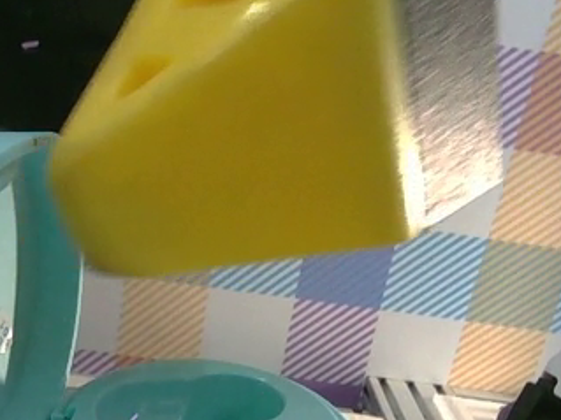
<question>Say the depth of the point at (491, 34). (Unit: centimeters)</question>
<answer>9 cm</answer>
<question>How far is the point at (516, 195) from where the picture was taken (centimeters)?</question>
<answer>71 cm</answer>
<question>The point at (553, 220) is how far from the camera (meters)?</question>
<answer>0.72 m</answer>
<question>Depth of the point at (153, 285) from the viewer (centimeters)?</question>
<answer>69 cm</answer>
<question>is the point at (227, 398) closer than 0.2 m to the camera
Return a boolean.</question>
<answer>True</answer>
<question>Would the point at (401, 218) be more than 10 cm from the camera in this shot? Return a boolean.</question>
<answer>False</answer>
